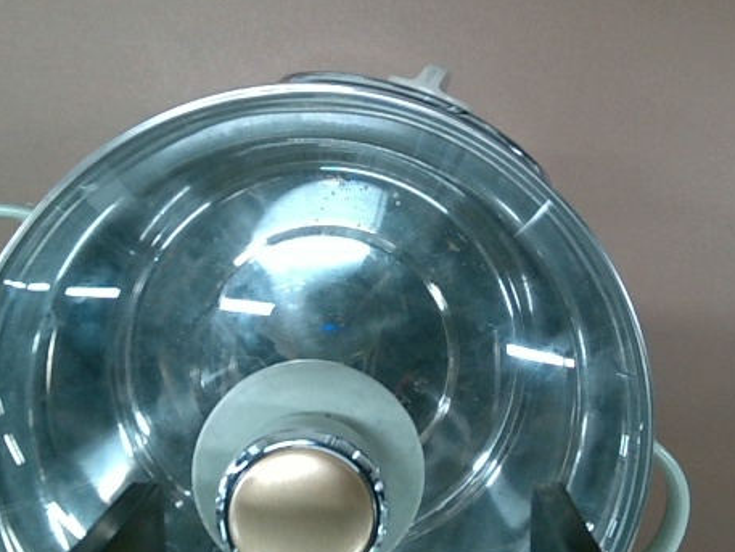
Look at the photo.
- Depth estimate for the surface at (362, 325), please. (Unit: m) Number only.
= 0.295
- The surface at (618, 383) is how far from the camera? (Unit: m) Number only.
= 0.226
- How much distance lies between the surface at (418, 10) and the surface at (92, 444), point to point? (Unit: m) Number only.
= 0.266
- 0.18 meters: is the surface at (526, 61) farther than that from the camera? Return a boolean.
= true
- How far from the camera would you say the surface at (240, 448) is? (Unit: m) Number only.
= 0.176
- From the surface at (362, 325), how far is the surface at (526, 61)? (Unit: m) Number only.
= 0.174
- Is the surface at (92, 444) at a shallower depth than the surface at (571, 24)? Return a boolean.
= true
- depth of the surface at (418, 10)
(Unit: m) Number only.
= 0.334
